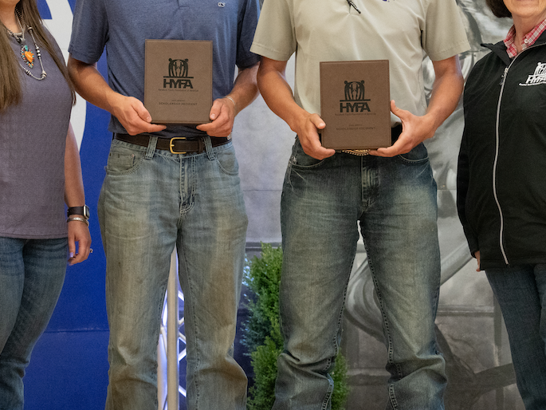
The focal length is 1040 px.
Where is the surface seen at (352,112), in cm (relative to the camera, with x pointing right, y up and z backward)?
(23, 27, -304)

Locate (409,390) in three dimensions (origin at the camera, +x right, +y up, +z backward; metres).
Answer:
(0.42, -0.56, -3.20)

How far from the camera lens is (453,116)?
515 cm

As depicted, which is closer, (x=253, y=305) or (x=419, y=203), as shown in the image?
(x=419, y=203)

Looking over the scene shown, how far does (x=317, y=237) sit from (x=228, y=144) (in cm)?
45

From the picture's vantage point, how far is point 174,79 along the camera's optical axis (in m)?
3.17

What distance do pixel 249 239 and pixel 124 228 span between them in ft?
6.48

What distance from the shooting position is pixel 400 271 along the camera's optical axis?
3200mm

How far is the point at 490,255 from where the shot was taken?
3.29m

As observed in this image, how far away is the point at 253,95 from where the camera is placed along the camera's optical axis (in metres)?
3.46

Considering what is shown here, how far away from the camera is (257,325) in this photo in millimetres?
4784

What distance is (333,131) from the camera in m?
3.06

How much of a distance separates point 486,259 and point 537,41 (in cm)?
71

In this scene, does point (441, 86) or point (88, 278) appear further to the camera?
point (88, 278)

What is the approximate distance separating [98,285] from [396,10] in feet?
7.00

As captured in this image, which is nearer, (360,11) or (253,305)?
(360,11)

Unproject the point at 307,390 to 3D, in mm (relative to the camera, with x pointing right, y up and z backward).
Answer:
(106, -568, -3230)

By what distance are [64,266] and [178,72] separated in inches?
28.6

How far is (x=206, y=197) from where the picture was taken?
3283mm

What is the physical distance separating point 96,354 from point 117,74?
180 cm

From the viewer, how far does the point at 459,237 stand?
523 centimetres
